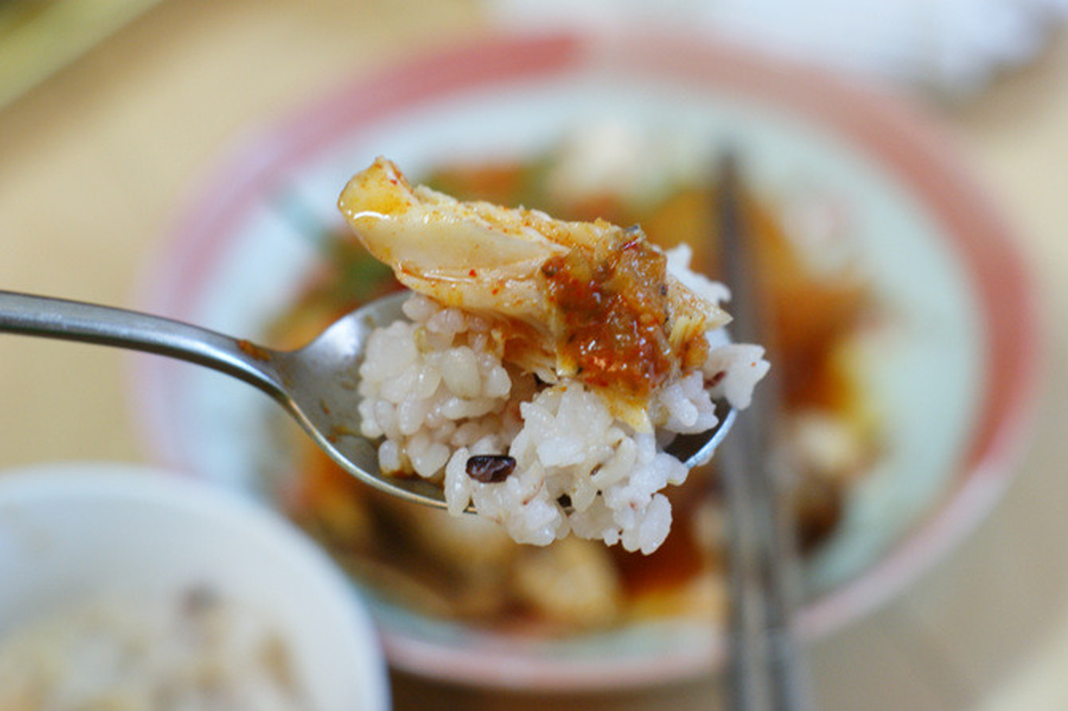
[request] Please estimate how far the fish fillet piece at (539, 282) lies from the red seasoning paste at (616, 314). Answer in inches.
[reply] 0.5
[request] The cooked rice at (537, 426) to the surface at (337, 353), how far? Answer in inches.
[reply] 1.7
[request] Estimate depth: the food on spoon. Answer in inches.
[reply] 8.3
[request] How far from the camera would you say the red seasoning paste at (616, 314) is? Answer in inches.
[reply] 7.9
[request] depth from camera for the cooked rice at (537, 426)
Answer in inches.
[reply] 8.0
